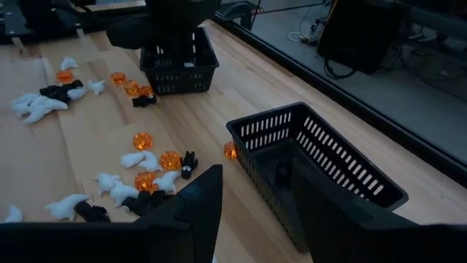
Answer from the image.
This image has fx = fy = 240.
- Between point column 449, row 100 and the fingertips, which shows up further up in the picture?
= point column 449, row 100
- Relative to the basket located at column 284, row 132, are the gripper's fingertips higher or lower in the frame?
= lower
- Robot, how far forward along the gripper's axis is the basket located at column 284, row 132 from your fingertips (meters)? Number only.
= 0.200
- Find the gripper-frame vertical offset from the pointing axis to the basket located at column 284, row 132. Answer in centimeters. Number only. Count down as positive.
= 5.6
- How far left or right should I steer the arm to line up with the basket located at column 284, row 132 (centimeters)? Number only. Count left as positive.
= -5.3
